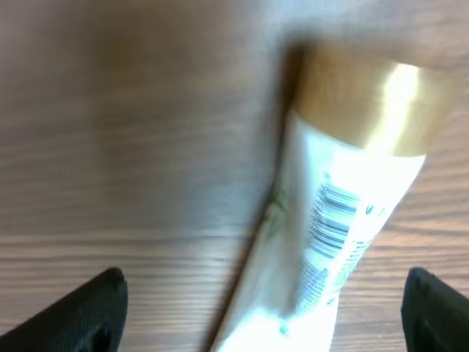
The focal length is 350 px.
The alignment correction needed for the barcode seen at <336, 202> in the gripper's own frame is 3 cm to the right and 1 cm up.
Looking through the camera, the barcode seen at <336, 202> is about 11 cm away.
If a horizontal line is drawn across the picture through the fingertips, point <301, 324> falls below it.
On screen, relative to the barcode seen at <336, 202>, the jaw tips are lower.
